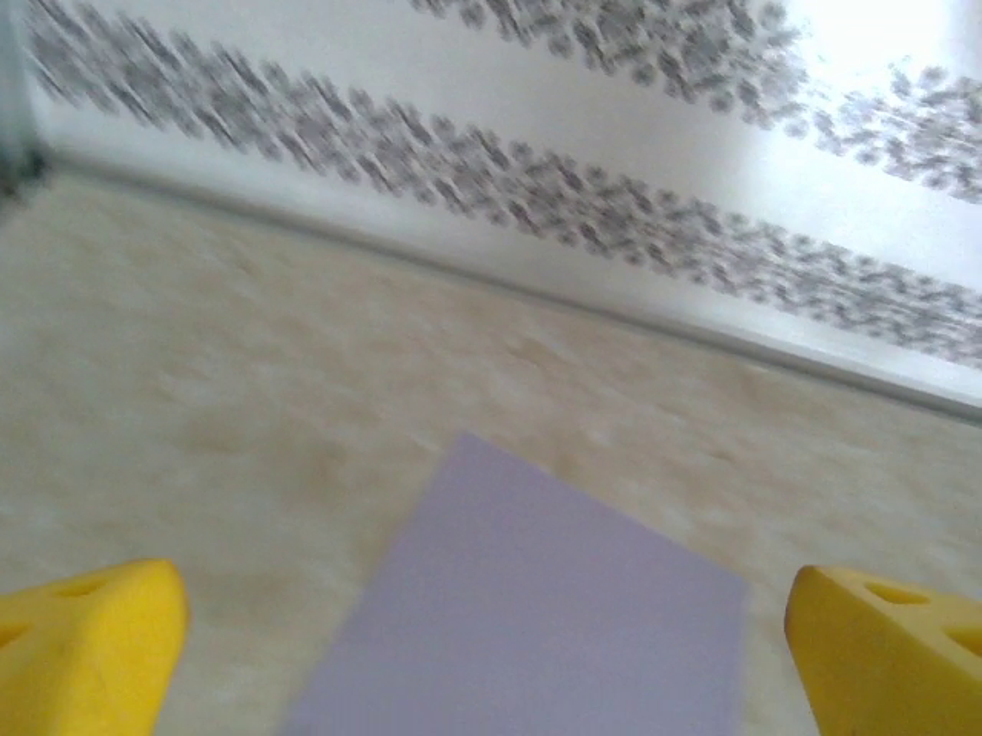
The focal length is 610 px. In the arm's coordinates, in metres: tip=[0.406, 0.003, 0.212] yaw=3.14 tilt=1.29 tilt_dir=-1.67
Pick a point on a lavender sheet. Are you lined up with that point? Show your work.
Lavender sheet: pixel (536, 614)
Spot straight below the gripper: below the image
Offset right in the image ≈ 0.091 m
Offset up in the image ≈ 0.096 m
Image right, in the arm's axes = (cos(yaw), sin(yaw)) = (cos(3.14), sin(3.14)) = (-1.000, 0.002)
Image up, in the arm's axes = (-sin(yaw), cos(yaw)) = (-0.002, -1.000)
Move = offset right × image right + offset up × image up = 0.091 × (-1.000, 0.002) + 0.096 × (-0.002, -1.000) = (-0.091, -0.096) m
Target = tip + move = (0.406, 0.003) + (-0.091, -0.096) = (0.315, -0.093) m
Length of the move = √((-0.091)² + (-0.096)²) = 0.132 m
Lined up (within 0.02 m)? 0.132 ≥ 0.02, so no
